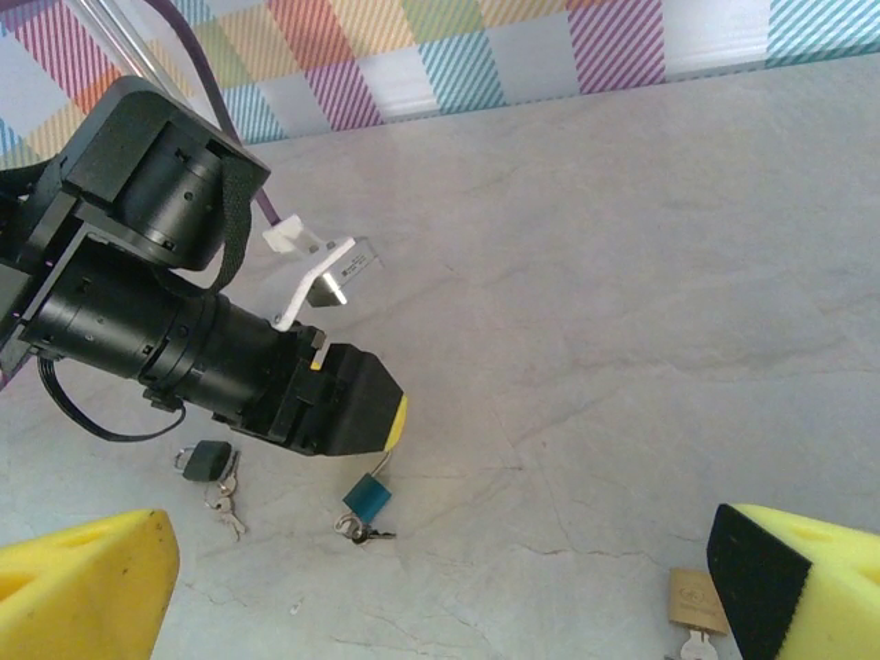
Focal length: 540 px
Query: How far in front of the end effector tip, along its axis, is the small key at (224, 508) (meters)?
Result: 0.23 m
Query: In the photo, does the small key at (224, 508) appear to the left of the hand? Reply YES or NO.
Result: YES
